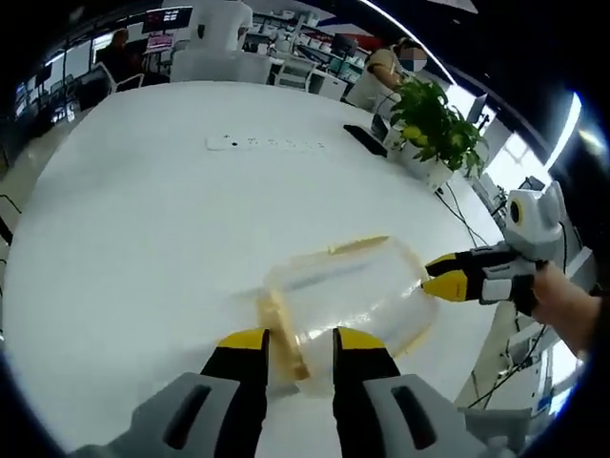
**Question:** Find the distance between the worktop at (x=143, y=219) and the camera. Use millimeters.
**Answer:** 188mm.

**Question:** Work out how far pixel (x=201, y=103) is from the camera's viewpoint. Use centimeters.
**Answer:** Close to 41.5cm.

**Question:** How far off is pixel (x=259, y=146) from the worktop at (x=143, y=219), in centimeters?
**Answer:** I'd say 25.1cm.

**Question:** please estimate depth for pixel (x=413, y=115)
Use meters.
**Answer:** Around 0.464m.

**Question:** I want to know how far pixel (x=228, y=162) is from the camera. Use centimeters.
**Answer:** It's roughly 29.6cm from the lens.

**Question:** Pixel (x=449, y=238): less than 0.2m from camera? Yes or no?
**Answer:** No

